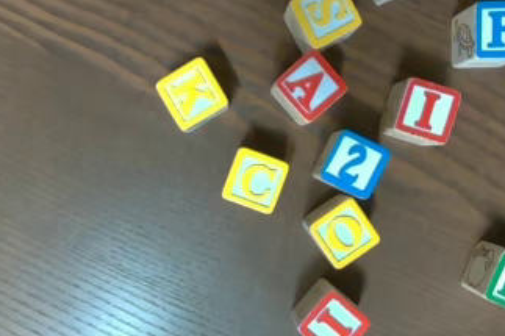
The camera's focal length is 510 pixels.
Let's figure out how wide the yellow block @ 193,96 is. Tell me briefly.
Best guess: 29 millimetres.
Determine the physical width of the blue-lettered cube @ 352,163. Tell me briefly.
Something like 34 millimetres.
What's the camera's distance to the blue-lettered cube @ 352,163? Tell me briefly.
Around 275 millimetres.
